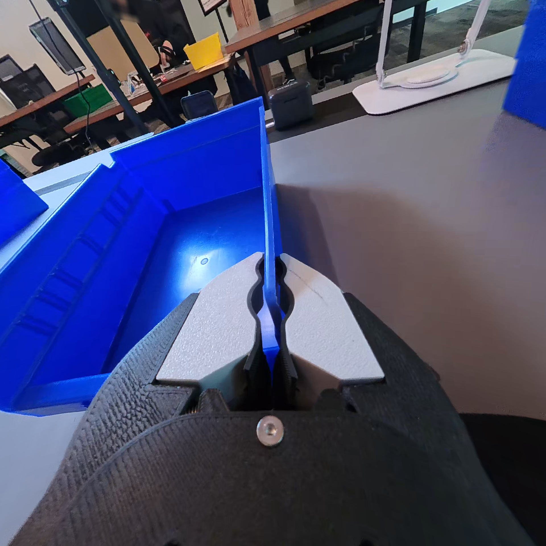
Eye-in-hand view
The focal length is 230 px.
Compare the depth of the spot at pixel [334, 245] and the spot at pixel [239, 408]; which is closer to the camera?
The spot at pixel [239, 408]
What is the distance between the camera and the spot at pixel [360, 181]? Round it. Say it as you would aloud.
Eleven inches
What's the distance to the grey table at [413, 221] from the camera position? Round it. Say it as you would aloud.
Nine inches
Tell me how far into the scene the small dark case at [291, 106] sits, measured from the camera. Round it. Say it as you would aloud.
Sixteen inches
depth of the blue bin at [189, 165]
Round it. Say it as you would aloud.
Twelve inches
